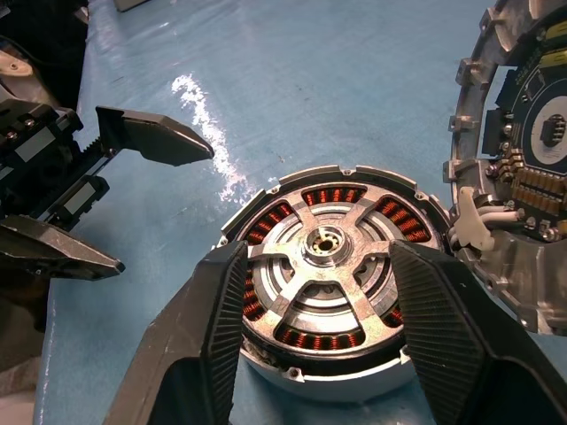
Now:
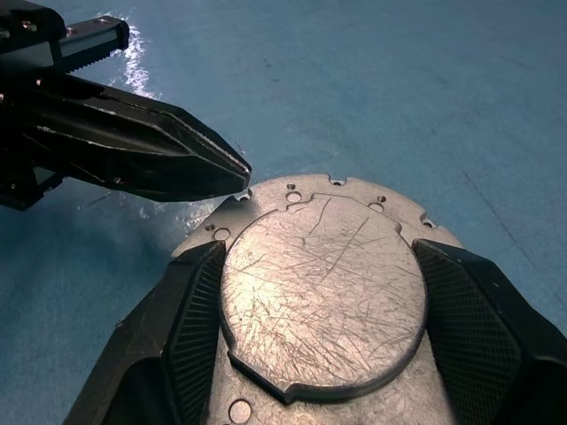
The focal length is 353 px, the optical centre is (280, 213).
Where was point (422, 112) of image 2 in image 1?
[439, 94]
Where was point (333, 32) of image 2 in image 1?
[354, 47]
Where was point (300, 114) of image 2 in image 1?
[328, 121]
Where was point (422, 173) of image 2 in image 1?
[439, 145]
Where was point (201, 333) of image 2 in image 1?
on the gripper
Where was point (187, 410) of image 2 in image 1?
on the gripper
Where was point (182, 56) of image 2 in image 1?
[231, 98]
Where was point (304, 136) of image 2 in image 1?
[332, 138]
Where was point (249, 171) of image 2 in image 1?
moved
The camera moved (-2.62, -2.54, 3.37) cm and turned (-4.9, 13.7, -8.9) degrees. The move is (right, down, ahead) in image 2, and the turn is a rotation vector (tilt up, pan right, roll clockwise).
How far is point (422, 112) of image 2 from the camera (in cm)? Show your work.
Same point in image 1: (439, 94)
Lens distortion: small
Without the rotation = (439, 94) rotated by (4.9, -13.7, 8.9) degrees = (366, 89)
Shift in x = 366 − 422 = -56 px
Pixels from centre = 366 − 280 = 86 px
Depth = (focal length × move right − pixels from centre × move ahead) / shift = (353 × (-2.62) − 86 × 3.37) / (-56) = (-924.86 − 289.82) / (-56) = -1214.68 / (-56) = 21.7 cm
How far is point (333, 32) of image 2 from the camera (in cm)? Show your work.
Same point in image 1: (354, 47)
Lens distortion: small
Without the rotation = (354, 47) rotated by (4.9, -13.7, 8.9) degrees = (297, 22)
Shift in x = 297 − 333 = -36 px
Pixels from centre = 297 − 280 = 17 px
Depth = (focal length × move right − pixels from centre × move ahead) / shift = (353 × (-2.62) − 17 × 3.37) / (-36) = (-924.86 − 57.29) / (-36) = -982.15 / (-36) = 27.3 cm
